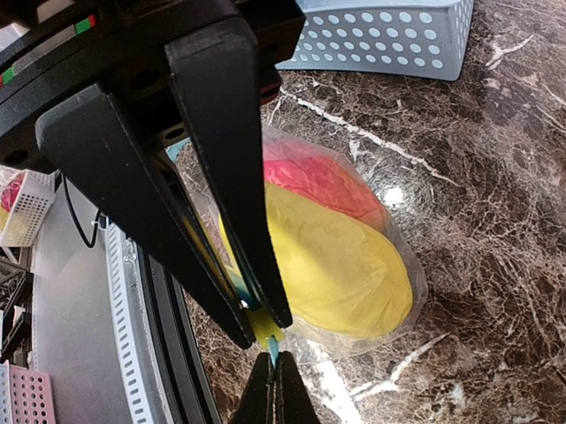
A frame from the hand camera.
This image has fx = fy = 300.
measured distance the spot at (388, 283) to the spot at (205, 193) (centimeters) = 22.0
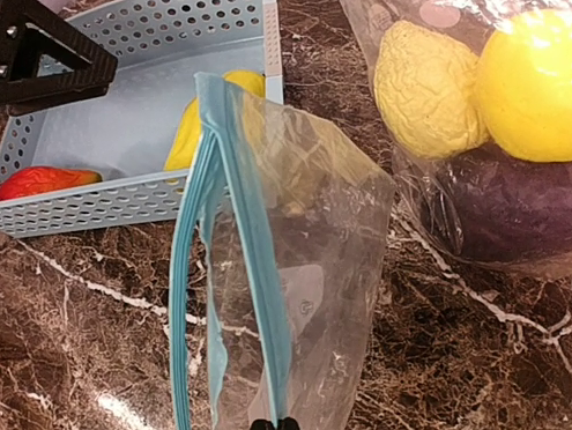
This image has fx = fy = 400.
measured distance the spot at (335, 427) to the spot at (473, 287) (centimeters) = 13.3
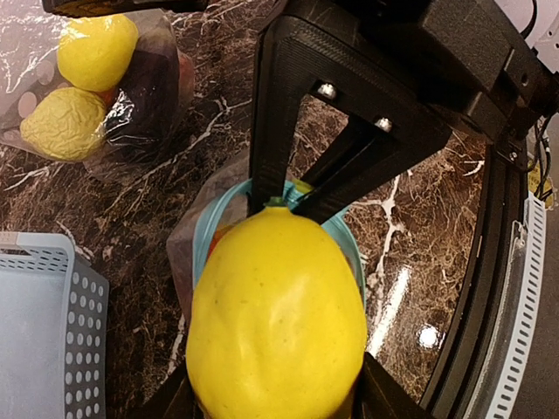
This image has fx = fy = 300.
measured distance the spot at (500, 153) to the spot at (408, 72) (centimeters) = 39.3
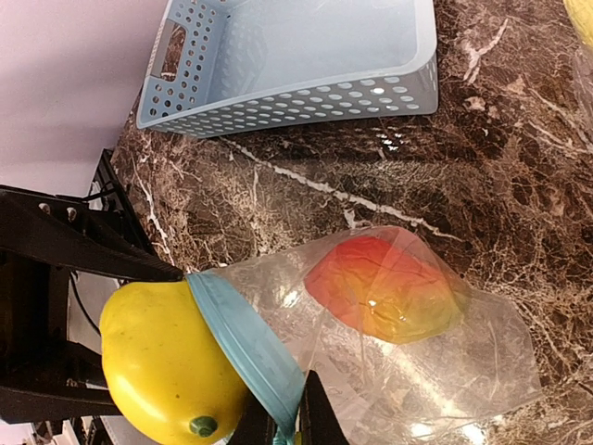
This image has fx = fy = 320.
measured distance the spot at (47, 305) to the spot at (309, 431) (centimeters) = 14.1
